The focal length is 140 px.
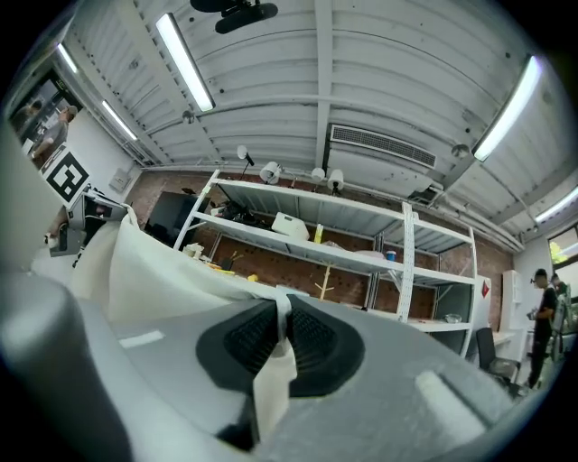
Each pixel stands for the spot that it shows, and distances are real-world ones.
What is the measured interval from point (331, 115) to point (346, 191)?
1.01 meters

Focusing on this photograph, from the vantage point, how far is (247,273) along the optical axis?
155.4 cm

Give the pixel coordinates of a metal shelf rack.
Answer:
(345,249)

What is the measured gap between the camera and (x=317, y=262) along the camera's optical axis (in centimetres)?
146.0

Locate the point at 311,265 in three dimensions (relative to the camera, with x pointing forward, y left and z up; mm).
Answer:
(1504, -283, -427)

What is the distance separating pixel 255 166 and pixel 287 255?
144.6 centimetres

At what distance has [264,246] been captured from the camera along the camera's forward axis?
1.60 meters

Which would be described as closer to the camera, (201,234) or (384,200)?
(384,200)

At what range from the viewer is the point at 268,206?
1.56m

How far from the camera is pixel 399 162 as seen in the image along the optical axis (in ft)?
3.94

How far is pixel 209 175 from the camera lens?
2294 millimetres

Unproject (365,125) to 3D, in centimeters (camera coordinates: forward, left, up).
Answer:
(120.2, -89.7, 116.4)

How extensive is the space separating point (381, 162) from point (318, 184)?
0.89 meters

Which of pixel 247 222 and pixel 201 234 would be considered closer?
pixel 247 222

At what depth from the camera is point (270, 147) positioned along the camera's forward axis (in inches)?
76.37

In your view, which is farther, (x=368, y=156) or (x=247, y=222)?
(x=368, y=156)

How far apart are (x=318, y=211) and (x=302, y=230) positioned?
0.36 metres

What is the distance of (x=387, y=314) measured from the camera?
707mm
